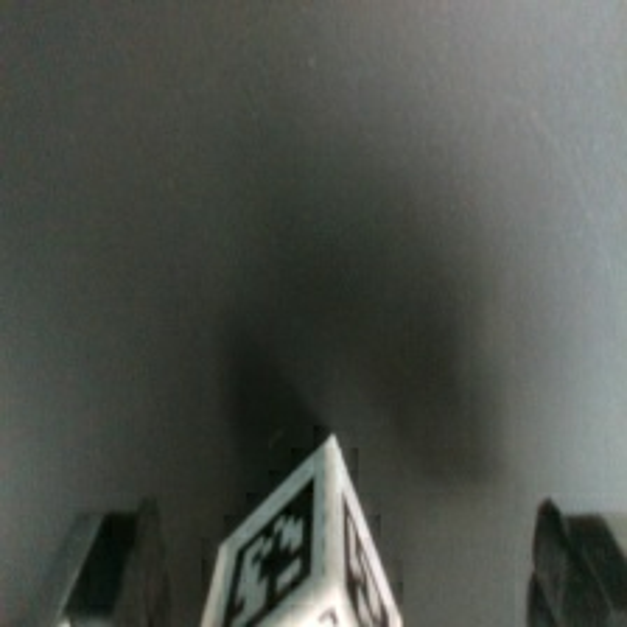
the depth at pixel (230, 48)?
[1] 0.06m [2] 0.09m [3] 0.14m
=> [2]
What's the depth of pixel (600, 362) in this frame?
[1] 0.10m [2] 0.07m [3] 0.05m
=> [1]
Could you check if pixel (463, 527) is closer to the camera than 0.21m?
[1] No [2] Yes
=> [2]
